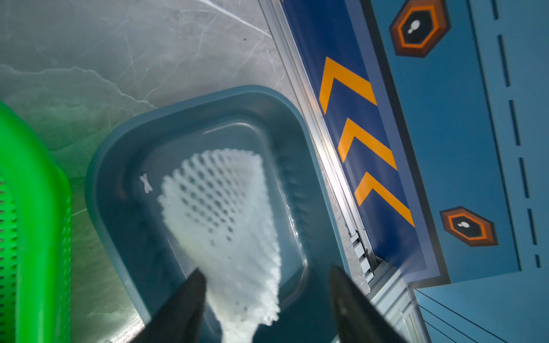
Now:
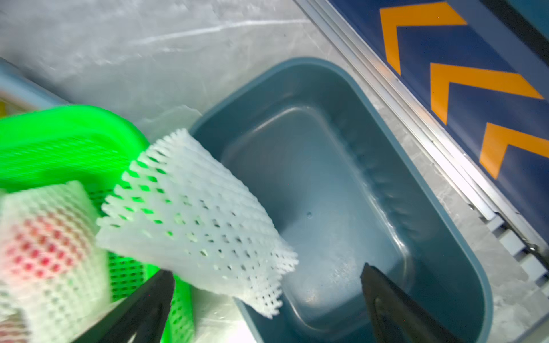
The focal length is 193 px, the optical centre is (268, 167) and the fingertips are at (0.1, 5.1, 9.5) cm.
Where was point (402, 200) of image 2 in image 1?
[309, 212]
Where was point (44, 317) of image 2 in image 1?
out of view
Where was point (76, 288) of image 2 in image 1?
out of view
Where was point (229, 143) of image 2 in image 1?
[168, 138]
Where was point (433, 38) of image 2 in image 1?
[354, 102]
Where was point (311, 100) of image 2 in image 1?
[260, 121]
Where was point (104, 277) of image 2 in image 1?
out of view
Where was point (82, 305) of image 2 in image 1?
out of view
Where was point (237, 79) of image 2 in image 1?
[180, 64]
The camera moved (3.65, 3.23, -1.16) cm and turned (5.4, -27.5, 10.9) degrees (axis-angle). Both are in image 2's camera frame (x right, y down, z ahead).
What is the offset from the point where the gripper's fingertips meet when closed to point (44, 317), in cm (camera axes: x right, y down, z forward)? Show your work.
In image 1: out of view, so can't triangulate
Depth by eye ≈ 16.8 cm
Right of the camera ≈ -19.6 cm
Down from the camera ≈ 12.3 cm
From the fingertips = (right, down, depth) - fingertips = (-19.6, 12.3, 16.8) - (0.1, 5.1, 9.5) = (-19.7, 7.2, 7.3) cm
Between the fingers? no
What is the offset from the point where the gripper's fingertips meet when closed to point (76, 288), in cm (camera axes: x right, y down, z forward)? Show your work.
In image 1: out of view, so can't triangulate
Depth by eye ≈ 17.8 cm
Right of the camera ≈ -17.8 cm
Down from the camera ≈ 10.5 cm
From the fingertips = (right, down, depth) - fingertips = (-17.8, 10.5, 17.8) - (0.1, 5.1, 9.5) = (-17.9, 5.4, 8.3) cm
Between the fingers? no
